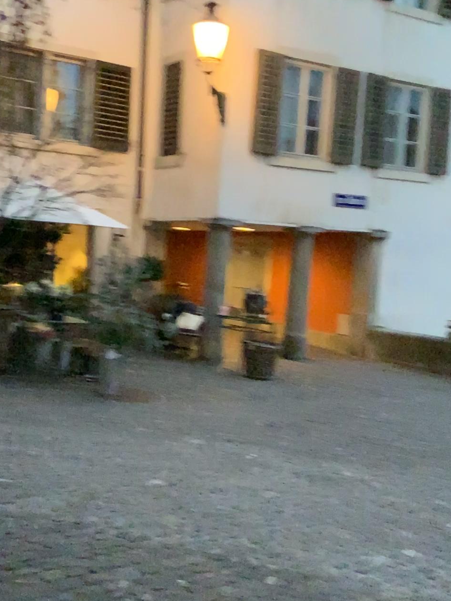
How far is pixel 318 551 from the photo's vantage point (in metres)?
3.97

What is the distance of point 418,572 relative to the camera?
378cm

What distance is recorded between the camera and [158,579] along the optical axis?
3.47m

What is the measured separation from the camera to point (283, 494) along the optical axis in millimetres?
4896

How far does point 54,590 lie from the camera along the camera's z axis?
3.27 meters

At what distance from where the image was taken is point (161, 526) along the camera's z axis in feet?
13.5

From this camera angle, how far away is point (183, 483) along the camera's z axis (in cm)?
495

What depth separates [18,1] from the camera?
3478mm

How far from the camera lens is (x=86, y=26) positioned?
10.7ft
